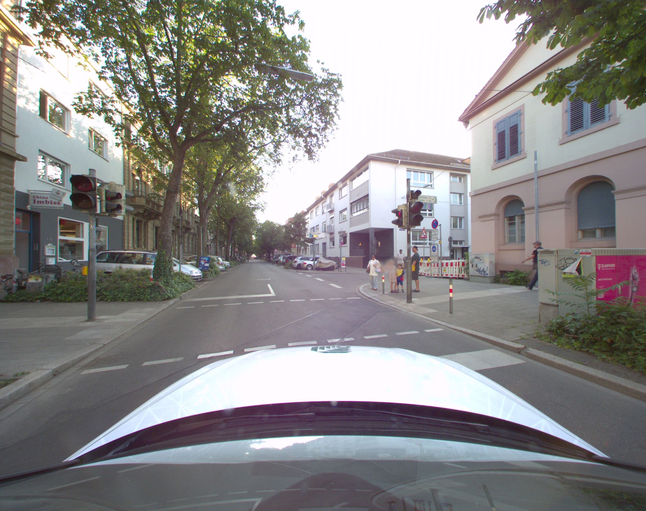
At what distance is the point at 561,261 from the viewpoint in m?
4.61

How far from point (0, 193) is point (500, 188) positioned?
20258 mm

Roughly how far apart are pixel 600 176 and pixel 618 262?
6.10m

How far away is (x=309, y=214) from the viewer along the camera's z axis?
4834cm

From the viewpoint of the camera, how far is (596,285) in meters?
4.22

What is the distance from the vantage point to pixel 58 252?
11.8 meters

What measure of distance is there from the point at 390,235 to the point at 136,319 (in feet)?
71.8

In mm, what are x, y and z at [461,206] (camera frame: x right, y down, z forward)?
(14784, -5186, 26679)

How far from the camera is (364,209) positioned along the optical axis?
83.2ft

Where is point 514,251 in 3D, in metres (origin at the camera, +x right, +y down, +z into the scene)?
(8.42, -0.13, 10.91)

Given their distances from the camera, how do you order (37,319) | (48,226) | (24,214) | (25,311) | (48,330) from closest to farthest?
1. (48,330)
2. (37,319)
3. (25,311)
4. (24,214)
5. (48,226)

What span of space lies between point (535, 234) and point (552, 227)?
583 mm

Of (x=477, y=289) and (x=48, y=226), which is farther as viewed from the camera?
(x=48, y=226)

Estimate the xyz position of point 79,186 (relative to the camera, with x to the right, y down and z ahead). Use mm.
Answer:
(-5421, -1467, 5277)

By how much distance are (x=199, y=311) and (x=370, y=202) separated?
63.7 ft

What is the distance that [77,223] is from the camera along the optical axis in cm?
1349

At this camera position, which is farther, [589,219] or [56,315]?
[589,219]

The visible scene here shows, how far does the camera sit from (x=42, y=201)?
1044 cm

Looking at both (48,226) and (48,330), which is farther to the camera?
(48,226)

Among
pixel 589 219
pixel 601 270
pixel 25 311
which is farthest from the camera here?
pixel 589 219

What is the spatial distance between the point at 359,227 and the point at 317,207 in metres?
18.5

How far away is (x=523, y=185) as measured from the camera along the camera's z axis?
10284mm

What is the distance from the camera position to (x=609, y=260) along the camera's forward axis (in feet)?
14.4
